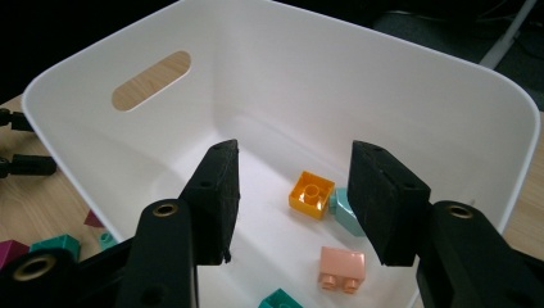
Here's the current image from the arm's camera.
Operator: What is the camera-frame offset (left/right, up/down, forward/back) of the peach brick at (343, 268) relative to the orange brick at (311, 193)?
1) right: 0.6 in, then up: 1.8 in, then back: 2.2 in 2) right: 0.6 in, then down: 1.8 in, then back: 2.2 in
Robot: 2
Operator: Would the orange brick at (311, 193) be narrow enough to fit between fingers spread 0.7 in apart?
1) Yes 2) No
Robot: 2
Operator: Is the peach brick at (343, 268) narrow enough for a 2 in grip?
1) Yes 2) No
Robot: 1
